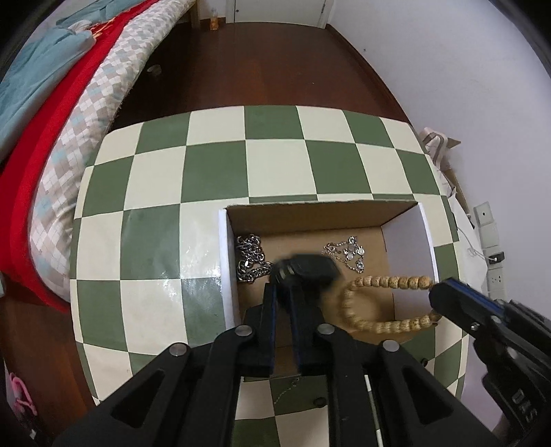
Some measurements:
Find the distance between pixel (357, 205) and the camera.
approximately 0.159 meters
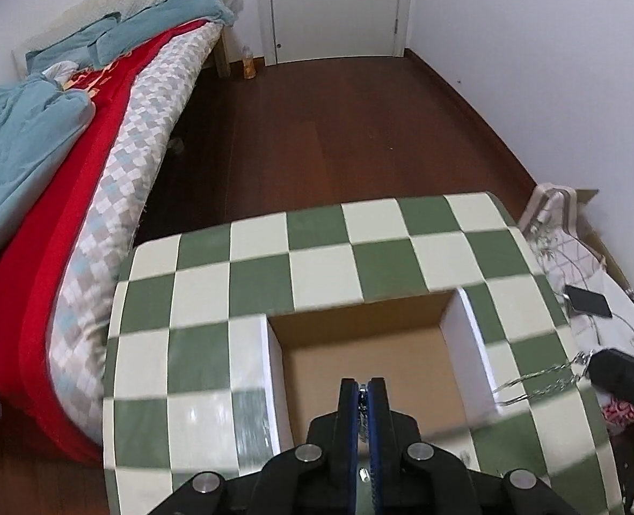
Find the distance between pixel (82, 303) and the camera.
approximately 0.368 meters
